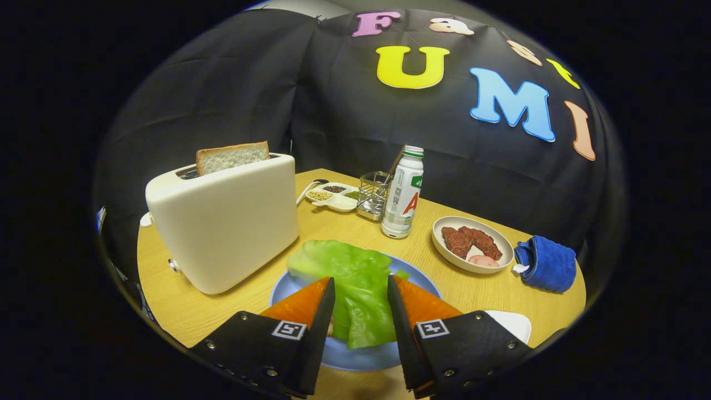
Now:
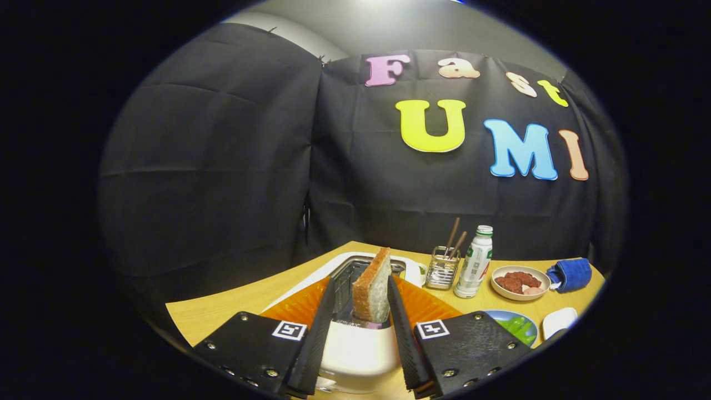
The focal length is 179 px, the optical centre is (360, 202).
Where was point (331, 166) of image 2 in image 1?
[311, 102]
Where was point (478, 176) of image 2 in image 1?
[454, 115]
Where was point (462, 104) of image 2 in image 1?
[446, 51]
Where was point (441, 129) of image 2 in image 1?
[419, 69]
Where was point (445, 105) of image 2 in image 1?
[427, 51]
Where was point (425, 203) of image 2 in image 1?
[391, 135]
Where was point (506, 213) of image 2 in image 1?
[484, 161]
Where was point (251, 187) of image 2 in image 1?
[235, 123]
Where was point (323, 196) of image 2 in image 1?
[301, 129]
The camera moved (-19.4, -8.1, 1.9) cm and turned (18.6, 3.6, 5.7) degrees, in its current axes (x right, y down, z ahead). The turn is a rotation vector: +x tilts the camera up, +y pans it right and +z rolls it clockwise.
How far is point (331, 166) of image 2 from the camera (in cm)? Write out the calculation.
Same point in image 1: (311, 102)
Lens distortion: too large to triangulate
Depth by eye ~ 80.5 cm
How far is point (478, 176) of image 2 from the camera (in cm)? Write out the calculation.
Same point in image 1: (454, 115)
Lens distortion: too large to triangulate
Depth by eye ~ 57.1 cm
